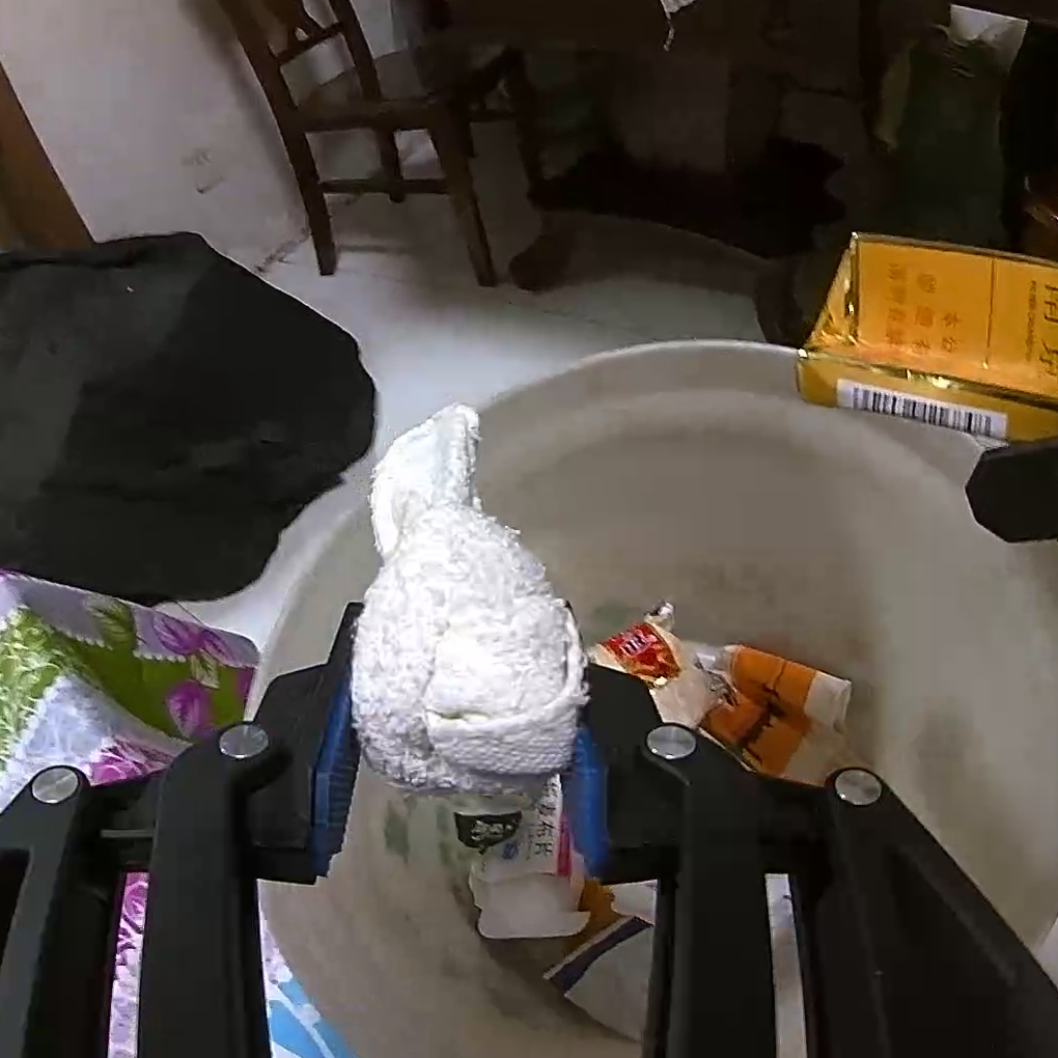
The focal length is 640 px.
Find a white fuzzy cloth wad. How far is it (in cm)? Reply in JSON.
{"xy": [468, 669], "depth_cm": 8.5}
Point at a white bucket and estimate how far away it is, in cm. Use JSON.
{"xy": [664, 473], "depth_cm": 23.7}
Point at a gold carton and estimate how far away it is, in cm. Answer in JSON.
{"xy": [957, 337], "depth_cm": 9.8}
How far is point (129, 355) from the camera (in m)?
0.86
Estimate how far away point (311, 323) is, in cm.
113.4
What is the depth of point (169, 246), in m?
1.06
